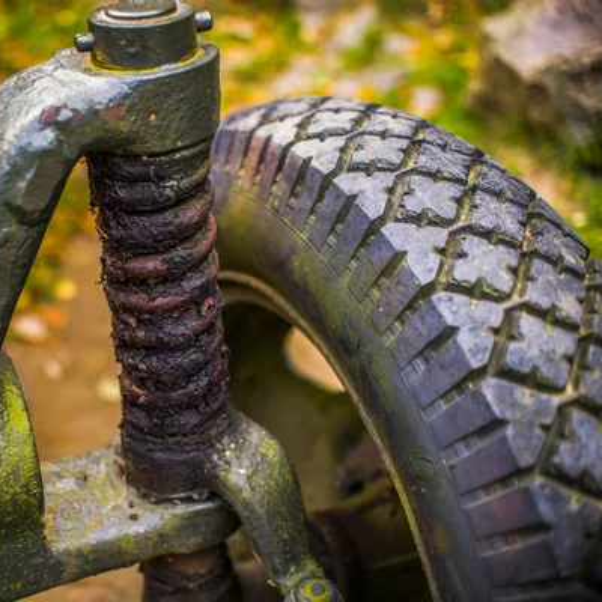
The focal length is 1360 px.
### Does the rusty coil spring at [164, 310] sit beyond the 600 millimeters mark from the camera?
Yes

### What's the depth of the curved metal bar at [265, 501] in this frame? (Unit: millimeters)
It's about 968 millimeters away.

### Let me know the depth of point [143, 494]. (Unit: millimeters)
Around 1010 millimeters.

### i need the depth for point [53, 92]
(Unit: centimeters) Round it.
The depth is 83 centimeters.

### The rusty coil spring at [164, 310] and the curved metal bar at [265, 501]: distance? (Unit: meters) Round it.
It comes to 0.16 meters.

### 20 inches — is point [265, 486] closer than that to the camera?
No

